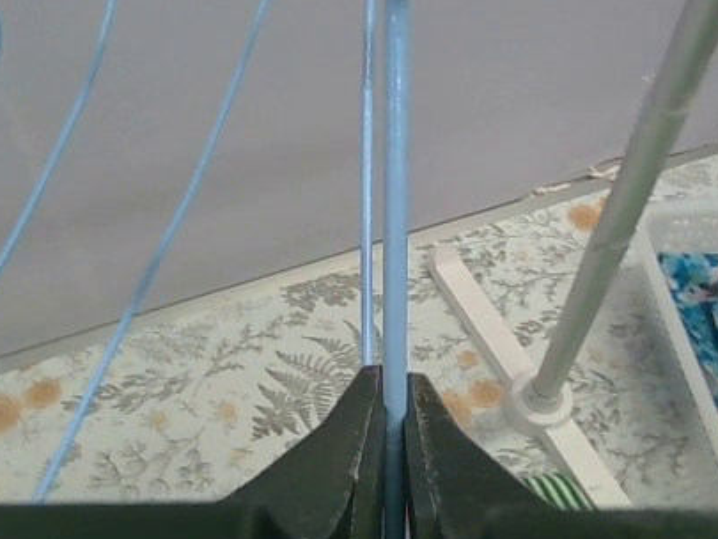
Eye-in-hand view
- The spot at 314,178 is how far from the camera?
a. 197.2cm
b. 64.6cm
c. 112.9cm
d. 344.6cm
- b.
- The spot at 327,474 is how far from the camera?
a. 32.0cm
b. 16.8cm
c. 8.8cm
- c.
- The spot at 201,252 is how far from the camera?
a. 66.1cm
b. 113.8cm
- a.
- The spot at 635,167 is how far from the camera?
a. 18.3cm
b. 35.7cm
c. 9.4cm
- b.
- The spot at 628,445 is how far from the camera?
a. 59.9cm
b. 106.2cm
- a.
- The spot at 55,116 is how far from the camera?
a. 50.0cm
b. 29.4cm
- a.
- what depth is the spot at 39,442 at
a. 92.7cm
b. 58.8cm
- b.
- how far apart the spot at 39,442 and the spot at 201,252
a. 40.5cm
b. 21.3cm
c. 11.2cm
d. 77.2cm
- b.
